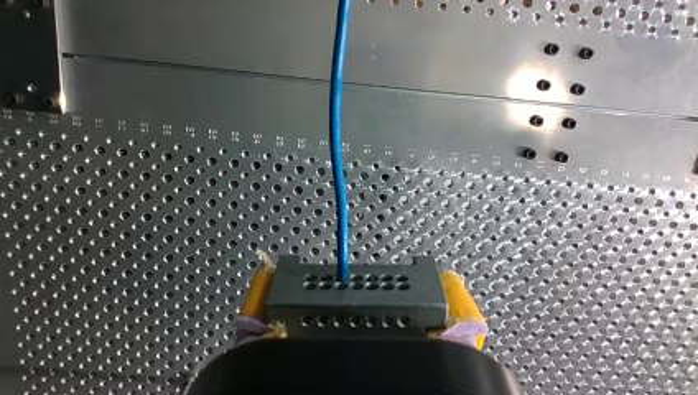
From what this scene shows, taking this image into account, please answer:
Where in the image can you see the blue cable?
(339,148)

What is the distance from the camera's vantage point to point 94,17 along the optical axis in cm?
41.3

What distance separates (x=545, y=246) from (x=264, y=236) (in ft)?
0.894

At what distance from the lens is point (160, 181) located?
17.99 inches

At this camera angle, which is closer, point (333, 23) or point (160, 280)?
point (333, 23)

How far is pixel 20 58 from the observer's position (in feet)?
1.376

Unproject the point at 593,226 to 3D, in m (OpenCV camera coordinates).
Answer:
(0.232, 0.014, 0.475)

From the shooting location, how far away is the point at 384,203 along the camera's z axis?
18.34 inches

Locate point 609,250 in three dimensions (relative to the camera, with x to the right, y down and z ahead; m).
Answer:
(0.251, 0.038, 0.483)

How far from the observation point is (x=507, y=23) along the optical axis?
418 millimetres

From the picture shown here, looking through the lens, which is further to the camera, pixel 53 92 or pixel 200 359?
pixel 200 359

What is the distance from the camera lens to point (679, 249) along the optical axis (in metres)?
0.484

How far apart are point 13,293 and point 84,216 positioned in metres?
0.116

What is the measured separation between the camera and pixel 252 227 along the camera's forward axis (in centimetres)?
47.5

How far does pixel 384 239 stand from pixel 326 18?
205 millimetres

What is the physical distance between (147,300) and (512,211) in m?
0.367

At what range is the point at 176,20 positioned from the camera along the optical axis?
415 millimetres

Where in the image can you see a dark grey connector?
(354,285)

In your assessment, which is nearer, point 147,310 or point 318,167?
point 318,167
